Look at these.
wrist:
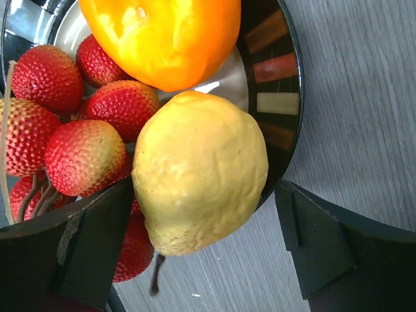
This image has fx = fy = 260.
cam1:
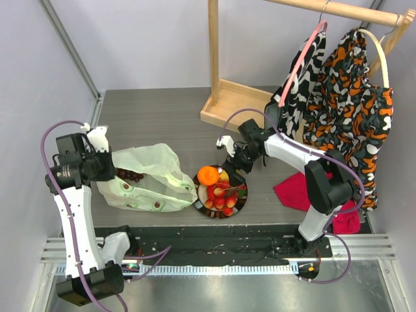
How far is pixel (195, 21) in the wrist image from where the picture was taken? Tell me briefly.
Around 4 inches.
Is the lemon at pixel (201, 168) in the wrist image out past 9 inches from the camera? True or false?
False.
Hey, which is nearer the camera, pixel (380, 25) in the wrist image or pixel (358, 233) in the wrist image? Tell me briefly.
Pretty sure it's pixel (358, 233) in the wrist image.
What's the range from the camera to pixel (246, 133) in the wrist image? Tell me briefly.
Approximately 5 inches.
